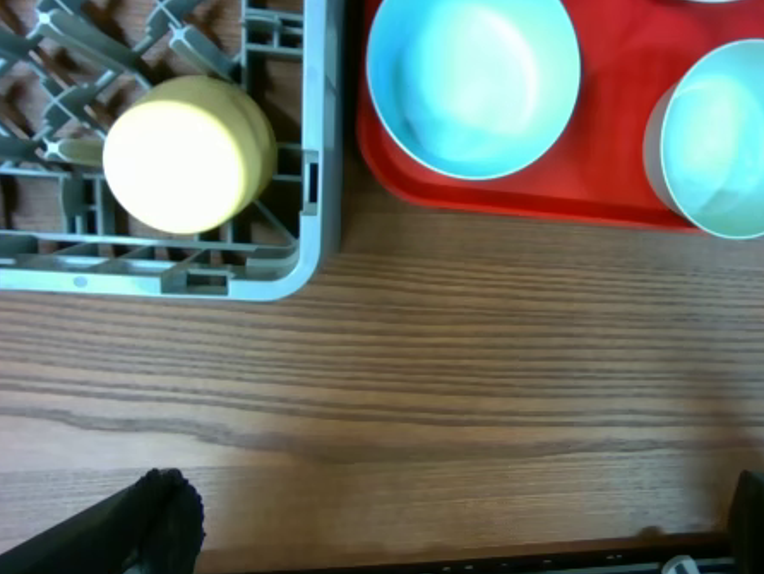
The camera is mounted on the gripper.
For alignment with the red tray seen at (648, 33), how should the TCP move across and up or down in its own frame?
That's 12.0 centimetres right and 7.1 centimetres up.
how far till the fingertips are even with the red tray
Around 33.4 centimetres forward.
